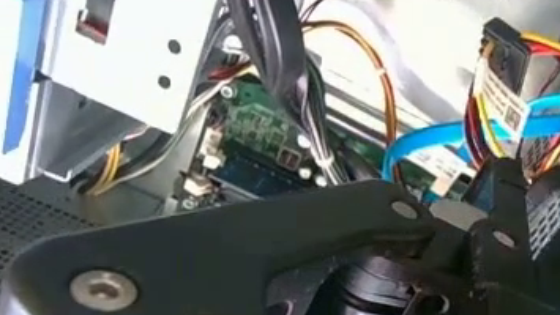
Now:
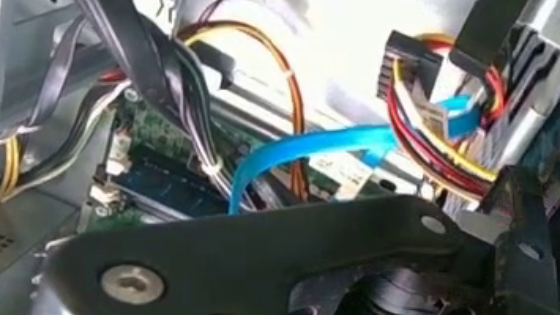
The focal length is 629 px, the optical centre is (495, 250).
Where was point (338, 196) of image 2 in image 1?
[432, 188]
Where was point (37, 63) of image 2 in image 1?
hidden
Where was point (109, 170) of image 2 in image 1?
[206, 164]
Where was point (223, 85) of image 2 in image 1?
hidden
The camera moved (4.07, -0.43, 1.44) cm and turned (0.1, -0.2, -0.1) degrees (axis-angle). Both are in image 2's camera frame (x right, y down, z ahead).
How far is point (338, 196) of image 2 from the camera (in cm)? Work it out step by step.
Same point in image 1: (432, 188)
Lens distortion: small
Without the rotation = (432, 188) rotated by (-0.1, 0.2, 0.1) degrees = (434, 189)
Parallax in x = 434 − 338 = 96 px
Pixels from centre = 434 − 495 = -61 px
Depth = (focal length × move right − pixels from centre × move ahead) / parallax = (629 × 4.07 − (-61) × 1.44) / 96 = (2560.03 − (-87.84)) / 96 = 2647.87 / 96 = 27.6 cm
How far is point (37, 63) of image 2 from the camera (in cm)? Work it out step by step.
Same point in image 1: hidden, so can't triangulate
Depth by eye ≈ 21.4 cm
